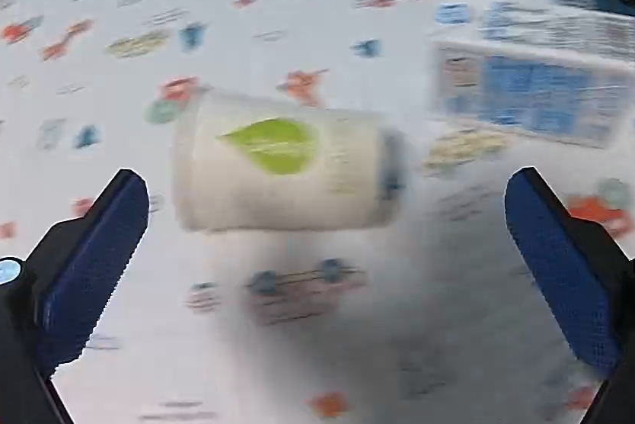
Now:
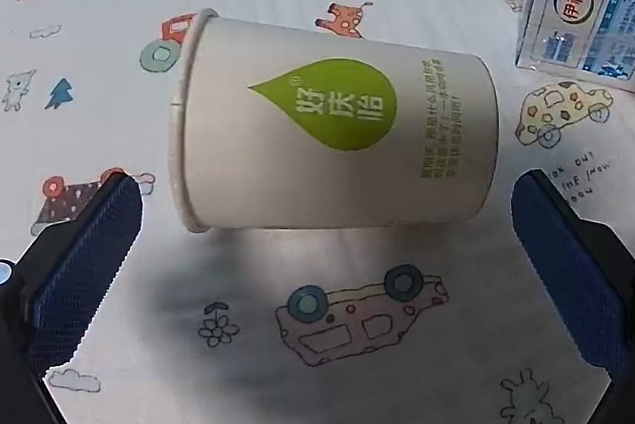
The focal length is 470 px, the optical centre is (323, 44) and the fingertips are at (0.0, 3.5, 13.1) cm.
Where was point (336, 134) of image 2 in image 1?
[275, 167]
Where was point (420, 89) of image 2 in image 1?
[329, 139]
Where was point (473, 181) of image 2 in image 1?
[366, 198]
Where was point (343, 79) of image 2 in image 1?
[280, 132]
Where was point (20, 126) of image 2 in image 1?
[56, 162]
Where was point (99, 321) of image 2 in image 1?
[113, 302]
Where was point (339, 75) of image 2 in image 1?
[279, 129]
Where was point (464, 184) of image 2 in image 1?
[360, 200]
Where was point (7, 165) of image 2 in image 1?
[46, 190]
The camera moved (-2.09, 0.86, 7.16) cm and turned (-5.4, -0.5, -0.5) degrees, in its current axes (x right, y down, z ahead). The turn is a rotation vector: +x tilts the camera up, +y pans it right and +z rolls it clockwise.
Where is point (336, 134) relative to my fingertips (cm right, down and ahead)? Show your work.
Same point in image 1: (275, 167)
Lens distortion: small
With the camera's turn undone = (275, 167) rotated by (5.4, 0.5, 0.5) degrees = (279, 120)
Shift in x = 279 − 336 = -57 px
Pixels from centre = 279 − 323 = -44 px
Depth = (focal length × move right − pixels from centre × move ahead) ÷ shift = (470 × (-2.09) − (-44) × 7.16) ÷ (-57) = (-982.3 − (-315.04)) ÷ (-57) = -667.26 ÷ (-57) = 11.7 cm
Right of the camera = (x − centre x) × depth ÷ focal length = (336 − 323) × 11.7 ÷ 470 = 0.3 cm
Down from the camera = (y − centre y) × depth ÷ focal length = (134 − 44) × 11.7 ÷ 470 = 2.2 cm
Offset = (right, down, depth) − fingertips = (0.3, 2.2, 11.7) − (0.0, 3.5, 13.1) = (0.3, -1.3, -1.4) cm
Is that point where the fingertips would close? maybe
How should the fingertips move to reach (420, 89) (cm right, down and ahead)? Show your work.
Same point in image 1: (329, 139)
Lens distortion: small
With the camera's turn undone = (329, 139) rotated by (5.4, 0.5, 0.5) degrees = (332, 94)
Shift in x = 332 − 420 = -88 px
Pixels from centre = 332 − 323 = 9 px
Depth = (focal length × move right − pixels from centre × move ahead) ÷ shift = (470 × (-2.09) − 9 × 7.16) ÷ (-88) = (-982.3 − 64.44) ÷ (-88) = -1046.74 ÷ (-88) = 11.9 cm
Right of the camera = (x − centre x) × depth ÷ focal length = (420 − 323) × 11.9 ÷ 470 = 2.5 cm
Down from the camera = (y − centre y) × depth ÷ focal length = (89 − 44) × 11.9 ÷ 470 = 1.1 cm
Offset = (right, down, depth) − fingertips = (2.5, 1.1, 11.9) − (0.0, 3.5, 13.1) = (2.5, -2.4, -1.2) cm
Is that point where the fingertips would close? no
